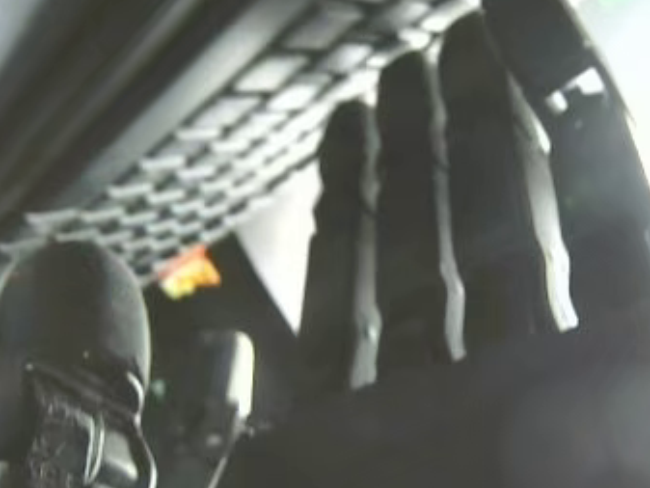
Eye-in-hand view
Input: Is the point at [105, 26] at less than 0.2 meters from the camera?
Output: yes
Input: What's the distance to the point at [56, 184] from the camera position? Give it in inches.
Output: Roughly 7.2 inches.
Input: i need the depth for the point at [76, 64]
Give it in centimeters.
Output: I'd estimate 14.4 centimeters.
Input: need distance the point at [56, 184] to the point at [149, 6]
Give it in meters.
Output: Close to 0.073 meters.
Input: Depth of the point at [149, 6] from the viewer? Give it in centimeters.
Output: 12.8 centimeters.
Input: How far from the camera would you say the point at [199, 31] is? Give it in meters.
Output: It's roughly 0.135 meters from the lens.
